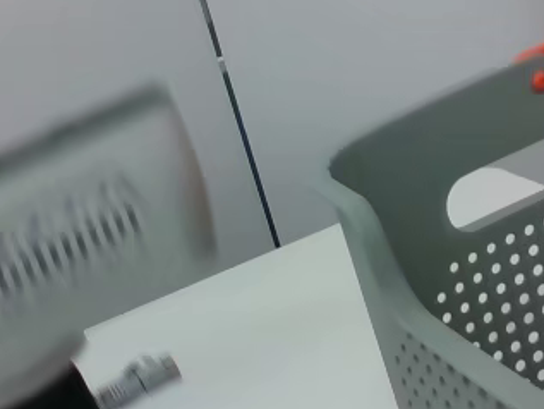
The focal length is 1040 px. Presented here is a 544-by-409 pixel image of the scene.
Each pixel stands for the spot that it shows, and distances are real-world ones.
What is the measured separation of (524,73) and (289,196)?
20.28 inches

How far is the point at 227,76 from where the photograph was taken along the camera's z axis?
3.024 feet

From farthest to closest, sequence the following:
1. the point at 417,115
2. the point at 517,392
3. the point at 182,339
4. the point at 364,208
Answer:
1. the point at 182,339
2. the point at 417,115
3. the point at 364,208
4. the point at 517,392

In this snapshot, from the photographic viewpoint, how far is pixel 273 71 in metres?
0.924

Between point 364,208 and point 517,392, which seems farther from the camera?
point 364,208

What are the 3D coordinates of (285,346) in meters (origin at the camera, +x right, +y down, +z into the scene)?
(0.009, 0.093, 0.683)

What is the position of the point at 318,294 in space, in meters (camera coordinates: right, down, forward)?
(0.033, 0.064, 0.742)

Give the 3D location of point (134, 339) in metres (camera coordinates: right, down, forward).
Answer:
(-0.101, 0.100, 0.759)

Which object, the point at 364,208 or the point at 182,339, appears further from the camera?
the point at 182,339

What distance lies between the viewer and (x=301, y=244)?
32.81 inches

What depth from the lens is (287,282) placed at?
30.55 inches

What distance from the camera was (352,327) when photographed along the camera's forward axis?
682 millimetres

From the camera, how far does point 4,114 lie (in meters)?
0.870

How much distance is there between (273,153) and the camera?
95.5 centimetres

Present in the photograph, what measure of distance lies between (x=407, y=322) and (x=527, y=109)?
15.4 centimetres

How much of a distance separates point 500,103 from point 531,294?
0.299ft

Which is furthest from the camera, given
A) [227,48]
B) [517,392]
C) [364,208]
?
[227,48]

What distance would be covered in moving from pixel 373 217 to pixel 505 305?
14.7 centimetres

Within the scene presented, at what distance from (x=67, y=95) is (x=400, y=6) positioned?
11.45 inches

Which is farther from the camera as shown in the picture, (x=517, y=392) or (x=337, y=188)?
(x=337, y=188)

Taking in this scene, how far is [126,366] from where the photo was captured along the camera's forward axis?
0.720 meters

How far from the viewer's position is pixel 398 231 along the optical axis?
1.484ft
